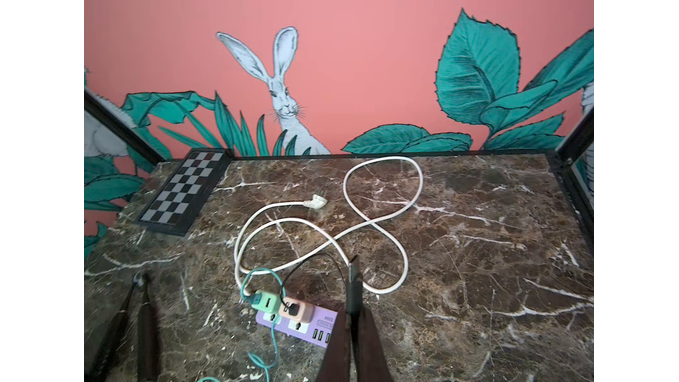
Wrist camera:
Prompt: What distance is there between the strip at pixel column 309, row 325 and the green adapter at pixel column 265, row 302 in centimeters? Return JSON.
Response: {"estimate_cm": 8.1}

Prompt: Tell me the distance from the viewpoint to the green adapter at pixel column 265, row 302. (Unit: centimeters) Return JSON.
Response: {"estimate_cm": 33.9}

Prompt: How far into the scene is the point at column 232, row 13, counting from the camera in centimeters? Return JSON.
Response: {"estimate_cm": 41.5}

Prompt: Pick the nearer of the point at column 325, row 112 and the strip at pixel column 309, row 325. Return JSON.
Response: {"estimate": "strip at pixel column 309, row 325"}

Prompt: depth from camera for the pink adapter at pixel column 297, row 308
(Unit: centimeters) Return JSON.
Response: {"estimate_cm": 31.8}

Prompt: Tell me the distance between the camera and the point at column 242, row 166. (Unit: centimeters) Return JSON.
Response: {"estimate_cm": 65.4}

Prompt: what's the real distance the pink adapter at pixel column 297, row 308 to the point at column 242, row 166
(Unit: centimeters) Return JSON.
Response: {"estimate_cm": 46.5}

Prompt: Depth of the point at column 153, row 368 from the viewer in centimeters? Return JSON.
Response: {"estimate_cm": 38.0}

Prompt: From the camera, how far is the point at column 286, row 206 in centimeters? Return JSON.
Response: {"estimate_cm": 53.7}

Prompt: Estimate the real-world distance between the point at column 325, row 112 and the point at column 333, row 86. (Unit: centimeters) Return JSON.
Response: {"estimate_cm": 6.8}

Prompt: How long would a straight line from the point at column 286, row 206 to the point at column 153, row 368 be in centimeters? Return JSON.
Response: {"estimate_cm": 35.1}

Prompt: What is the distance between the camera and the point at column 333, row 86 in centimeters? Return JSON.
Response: {"estimate_cm": 48.9}

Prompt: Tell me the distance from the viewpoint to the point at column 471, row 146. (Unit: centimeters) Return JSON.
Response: {"estimate_cm": 53.8}

